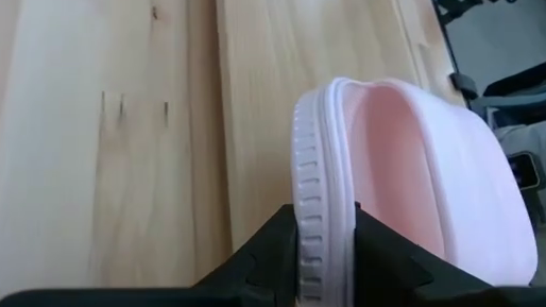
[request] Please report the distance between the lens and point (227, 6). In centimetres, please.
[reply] 22.5 centimetres or so.
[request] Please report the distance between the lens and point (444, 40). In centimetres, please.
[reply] 51.1 centimetres or so.
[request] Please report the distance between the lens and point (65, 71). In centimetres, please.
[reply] 19.7 centimetres or so.
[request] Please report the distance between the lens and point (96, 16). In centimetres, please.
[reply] 21.9 centimetres or so.
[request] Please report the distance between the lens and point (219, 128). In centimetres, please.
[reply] 23.8 centimetres or so.
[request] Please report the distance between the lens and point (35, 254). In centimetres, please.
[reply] 15.9 centimetres or so.
